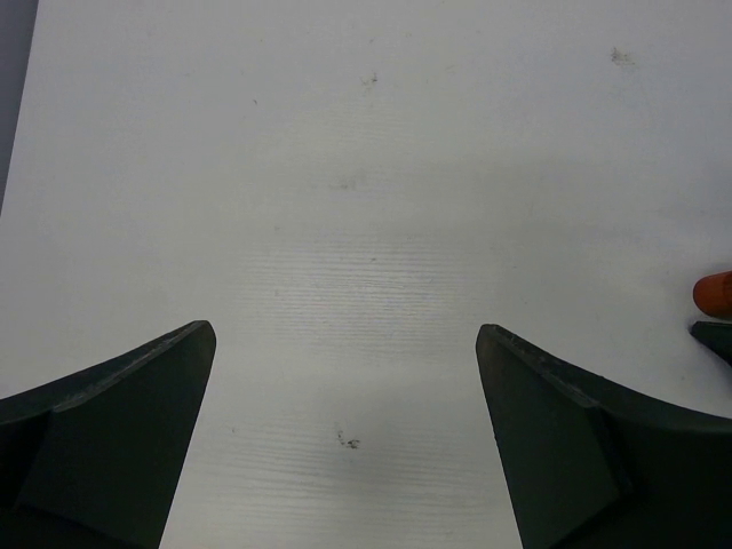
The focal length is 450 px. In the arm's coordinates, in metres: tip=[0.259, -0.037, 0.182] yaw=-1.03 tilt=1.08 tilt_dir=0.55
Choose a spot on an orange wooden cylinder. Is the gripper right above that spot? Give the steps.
Orange wooden cylinder: at (713, 291)
Where the gripper would land: (358, 353)
Gap right in the image ≈ 0.239 m
Gap up in the image ≈ 0.041 m
Image right, in the arm's axes = (cos(yaw), sin(yaw)) = (cos(-1.03), sin(-1.03)) = (0.515, -0.857)
Image up, in the arm's axes = (-sin(yaw), cos(yaw)) = (0.857, 0.515)
Move = gap right × image right + gap up × image up = 0.239 × (0.515, -0.857) + 0.041 × (0.857, 0.515) = (0.158, -0.184) m
Goal = tip + move = (0.259, -0.037) + (0.158, -0.184) = (0.417, -0.221) m
Length of the move = √(0.158² + (-0.184)²) = 0.243 m
Lined up (within 0.02 m)? 0.243 ≥ 0.02, so no
